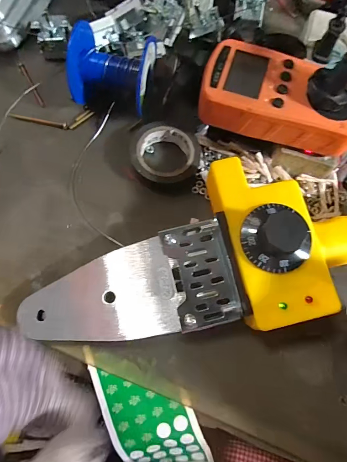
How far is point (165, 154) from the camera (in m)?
0.268
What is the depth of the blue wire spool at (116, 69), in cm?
27.5
